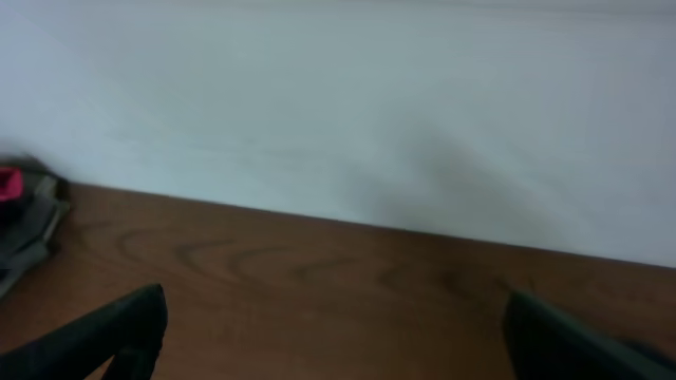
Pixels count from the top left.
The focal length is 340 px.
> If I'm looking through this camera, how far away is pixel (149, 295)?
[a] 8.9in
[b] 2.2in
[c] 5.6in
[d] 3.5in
d
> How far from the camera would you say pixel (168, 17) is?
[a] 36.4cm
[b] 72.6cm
a
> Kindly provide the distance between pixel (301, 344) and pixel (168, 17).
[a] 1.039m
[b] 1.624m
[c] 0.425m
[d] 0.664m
c
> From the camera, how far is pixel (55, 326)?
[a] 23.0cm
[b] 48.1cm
b
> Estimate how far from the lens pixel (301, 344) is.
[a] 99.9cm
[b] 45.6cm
b
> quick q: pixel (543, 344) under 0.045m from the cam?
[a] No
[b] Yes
a
